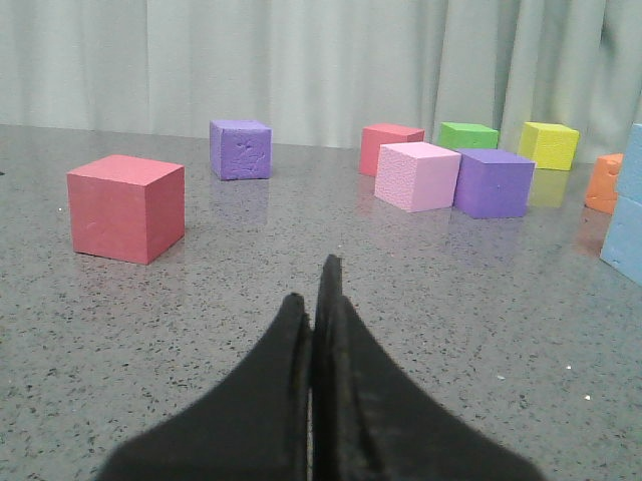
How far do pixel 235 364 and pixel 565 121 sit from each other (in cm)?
71.9

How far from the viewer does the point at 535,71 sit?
754mm

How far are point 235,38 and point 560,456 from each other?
2.198 ft

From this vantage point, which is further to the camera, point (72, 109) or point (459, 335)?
point (72, 109)

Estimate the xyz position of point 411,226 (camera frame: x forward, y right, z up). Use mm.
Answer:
(474, 87, -8)

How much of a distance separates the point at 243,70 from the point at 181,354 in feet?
1.85

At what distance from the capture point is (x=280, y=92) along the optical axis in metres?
0.76

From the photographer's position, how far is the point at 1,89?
2.419ft

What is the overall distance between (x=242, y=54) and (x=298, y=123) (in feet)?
0.43

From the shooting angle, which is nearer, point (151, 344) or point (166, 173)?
point (151, 344)

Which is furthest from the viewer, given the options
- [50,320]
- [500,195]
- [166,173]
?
[500,195]

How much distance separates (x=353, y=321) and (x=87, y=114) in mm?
766

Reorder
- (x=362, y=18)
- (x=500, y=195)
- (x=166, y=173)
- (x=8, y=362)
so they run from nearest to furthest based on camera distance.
(x=8, y=362)
(x=166, y=173)
(x=500, y=195)
(x=362, y=18)

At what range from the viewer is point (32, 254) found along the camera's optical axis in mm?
360

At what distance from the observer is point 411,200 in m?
0.51

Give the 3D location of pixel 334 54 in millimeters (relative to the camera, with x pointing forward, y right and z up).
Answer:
(736, 19, 245)

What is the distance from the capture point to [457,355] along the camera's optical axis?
0.28 m

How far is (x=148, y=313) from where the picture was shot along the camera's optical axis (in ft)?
0.98

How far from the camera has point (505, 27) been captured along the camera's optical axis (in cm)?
74.3

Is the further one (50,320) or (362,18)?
(362,18)

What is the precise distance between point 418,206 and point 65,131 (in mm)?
544

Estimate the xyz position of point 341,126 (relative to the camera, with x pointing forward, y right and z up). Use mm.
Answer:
(777, 31, 145)

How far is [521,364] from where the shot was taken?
0.28 m
